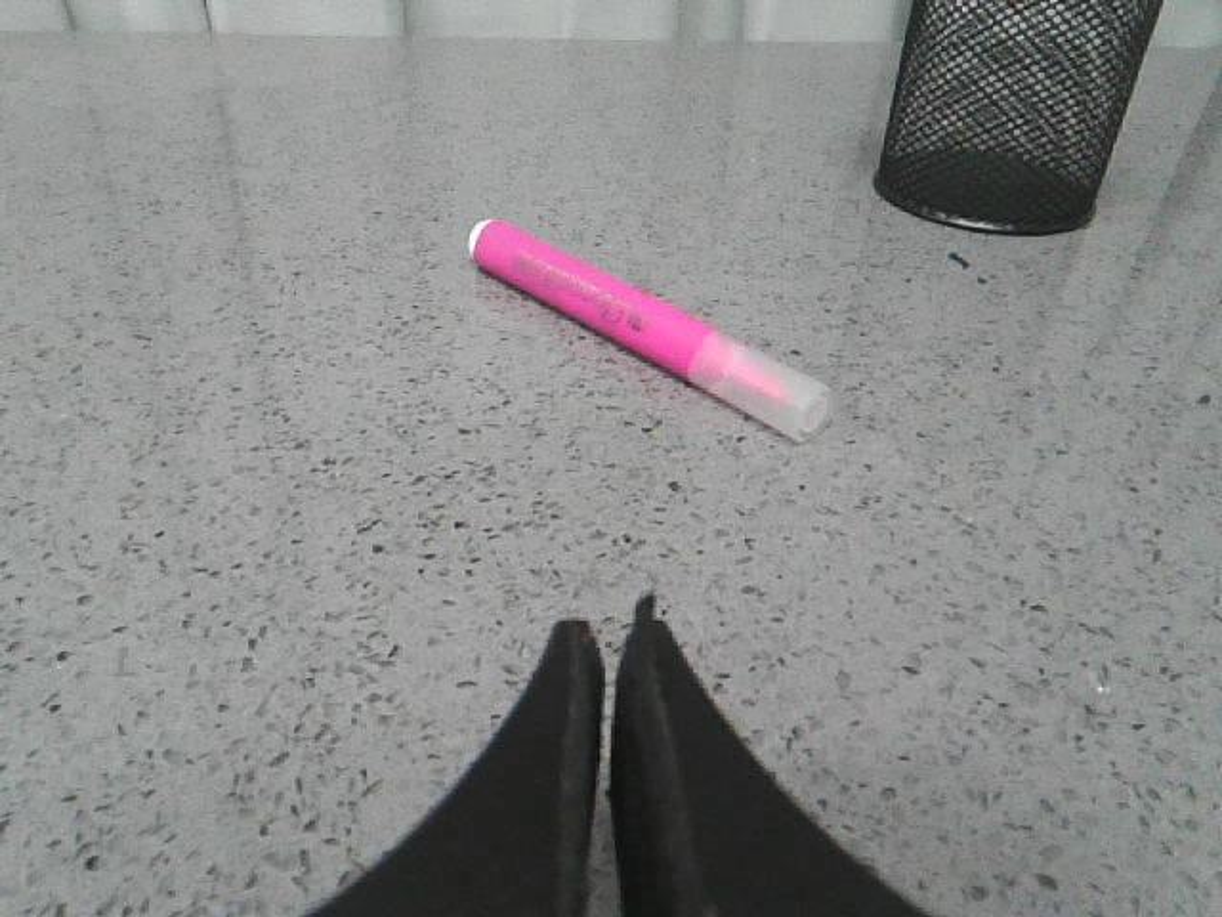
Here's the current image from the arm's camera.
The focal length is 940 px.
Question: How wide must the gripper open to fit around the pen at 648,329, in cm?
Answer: Something like 1.6 cm.

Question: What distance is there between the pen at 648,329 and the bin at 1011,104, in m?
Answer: Around 0.172 m.

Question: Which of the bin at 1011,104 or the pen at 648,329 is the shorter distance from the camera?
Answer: The pen is closer to the camera.

